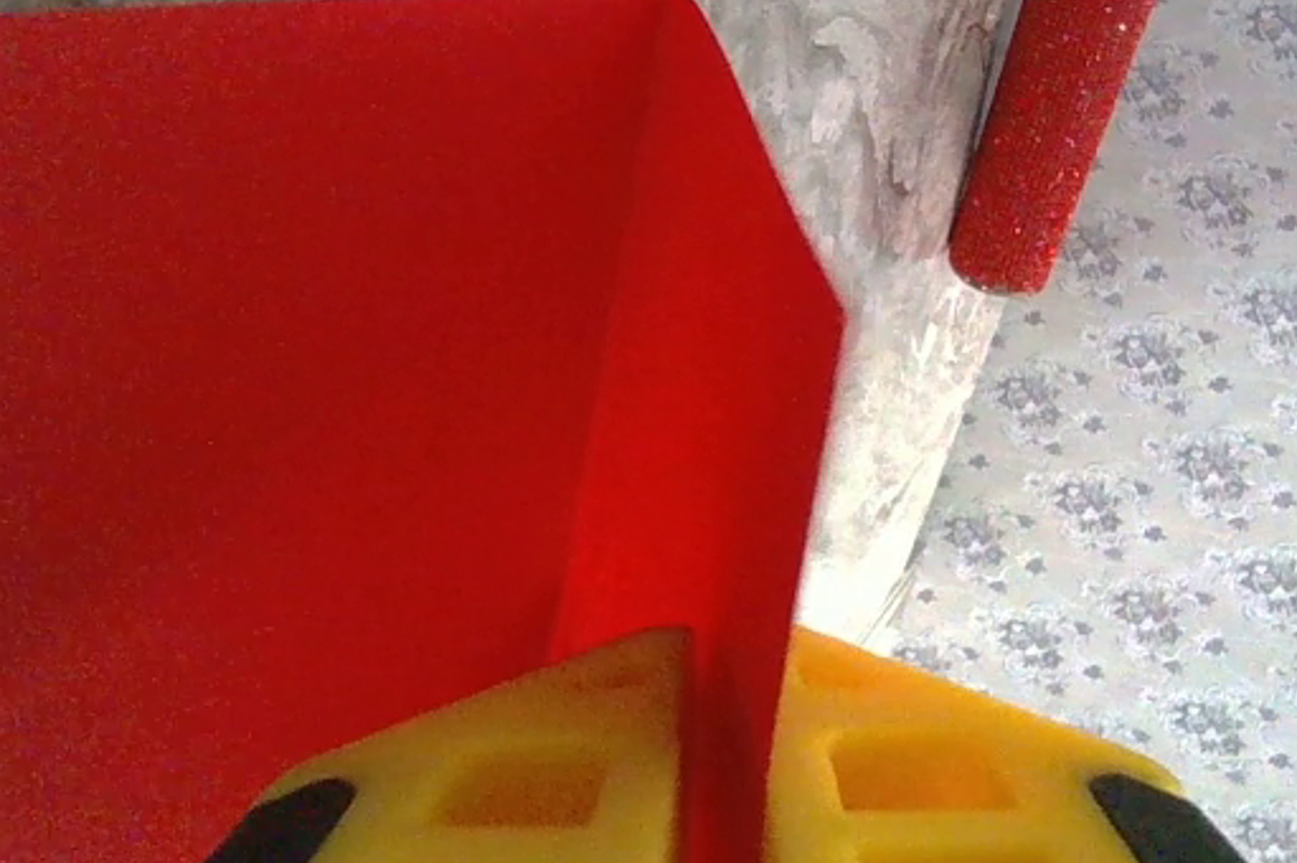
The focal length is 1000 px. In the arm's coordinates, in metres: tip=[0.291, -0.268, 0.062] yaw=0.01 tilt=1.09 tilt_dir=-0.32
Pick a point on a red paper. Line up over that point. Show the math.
Red paper: at (361, 359)
Going straight down, the gripper lands at: (367, 495)
Offset right in the image ≈ 0.005 m
Offset up in the image ≈ 0.017 m
Image right, in the arm's axes = (cos(yaw), sin(yaw)) = (cos(0.01), sin(0.01)) = (1.000, 0.010)
Image up, in the arm's axes = (-sin(yaw), cos(yaw)) = (-0.010, 1.000)
Move = offset right × image right + offset up × image up = 0.005 × (1.000, 0.010) + 0.017 × (-0.010, 1.000) = (0.005, 0.017) m
Target = tip + move = (0.291, -0.268) + (0.005, 0.017) = (0.296, -0.251) m
Distance to move = √(0.005² + 0.017²) = 0.018 m
Lined up to begin with (within 0.02 m)? 0.018 < 0.02, so yes
